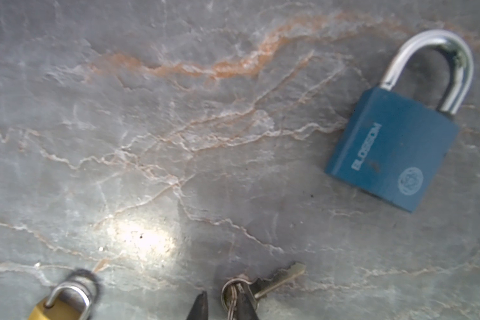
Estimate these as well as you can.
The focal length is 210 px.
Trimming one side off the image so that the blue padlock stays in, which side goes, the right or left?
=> left
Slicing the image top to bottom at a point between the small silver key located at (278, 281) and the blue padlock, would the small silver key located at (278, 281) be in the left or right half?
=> left
